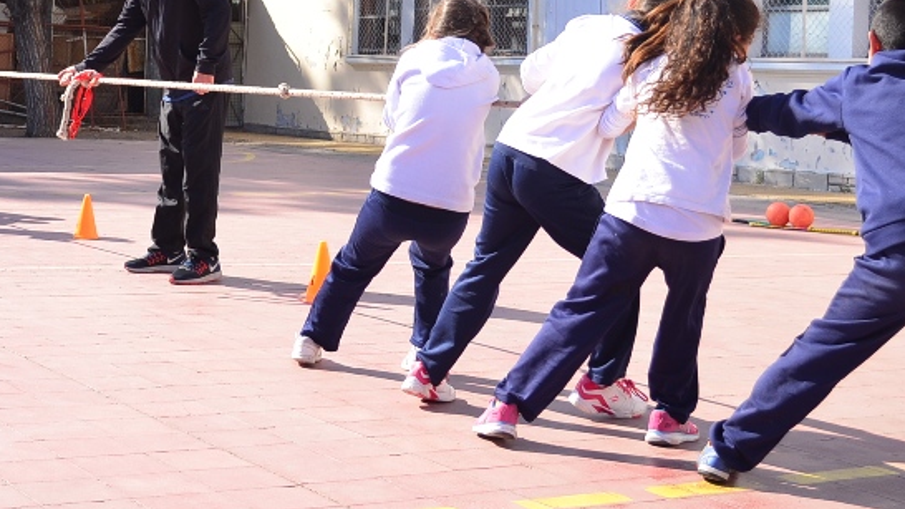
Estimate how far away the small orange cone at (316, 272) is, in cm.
888.3
